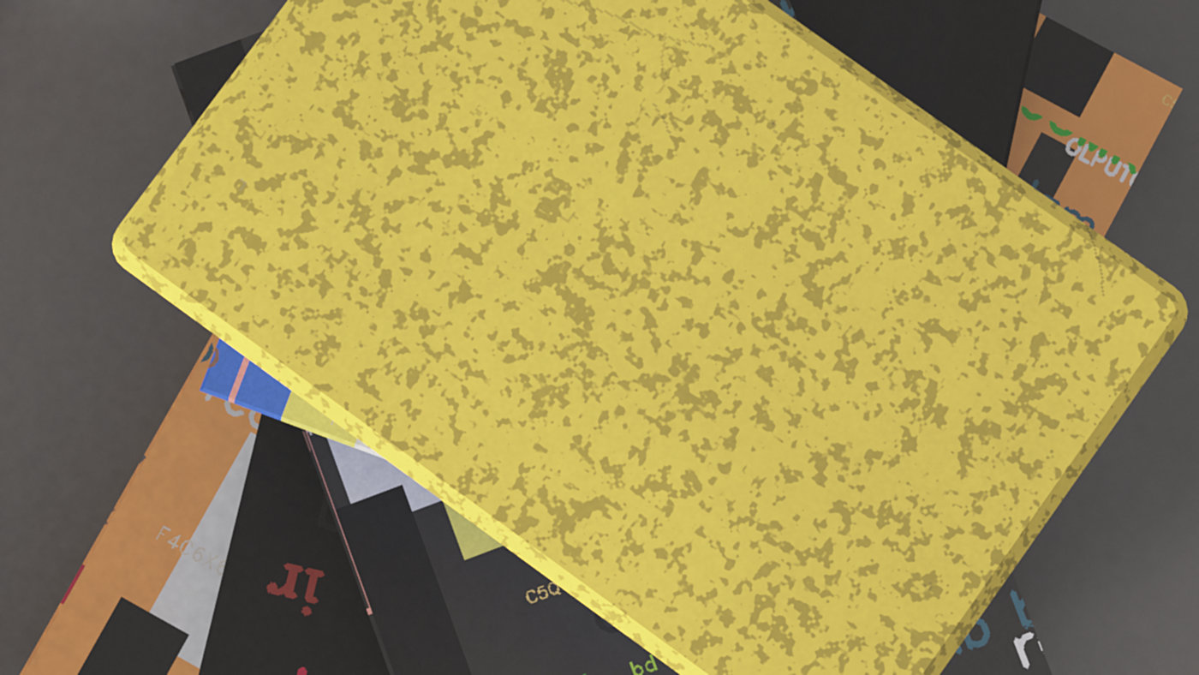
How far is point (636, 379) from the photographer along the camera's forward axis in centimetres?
23.2

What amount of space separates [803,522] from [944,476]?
0.02m

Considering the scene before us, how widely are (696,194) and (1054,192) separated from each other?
0.734 feet

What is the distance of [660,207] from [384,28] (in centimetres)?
3.9

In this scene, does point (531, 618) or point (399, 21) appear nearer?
point (399, 21)

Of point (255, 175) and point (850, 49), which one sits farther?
point (850, 49)

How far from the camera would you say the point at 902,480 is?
9.10 inches

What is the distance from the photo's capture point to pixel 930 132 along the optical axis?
0.23m

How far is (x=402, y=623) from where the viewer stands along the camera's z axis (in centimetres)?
40.3

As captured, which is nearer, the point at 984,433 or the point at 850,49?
the point at 984,433

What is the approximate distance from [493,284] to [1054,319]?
6.6 centimetres

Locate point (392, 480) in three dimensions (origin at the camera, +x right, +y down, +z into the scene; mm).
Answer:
(-42, 29, 405)

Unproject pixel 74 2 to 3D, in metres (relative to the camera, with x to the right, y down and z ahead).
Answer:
(-0.121, -0.078, 0.458)

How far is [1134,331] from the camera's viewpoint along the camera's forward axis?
0.762 ft

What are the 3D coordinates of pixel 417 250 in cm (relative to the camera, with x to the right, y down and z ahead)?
(-2.1, -1.0, 23.4)

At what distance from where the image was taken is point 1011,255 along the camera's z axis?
0.765 feet

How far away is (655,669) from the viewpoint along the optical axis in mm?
402

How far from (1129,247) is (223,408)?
0.679ft

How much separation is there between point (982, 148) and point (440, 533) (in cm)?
14.2

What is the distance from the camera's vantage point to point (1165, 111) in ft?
1.44

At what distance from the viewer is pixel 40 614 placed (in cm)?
44.6
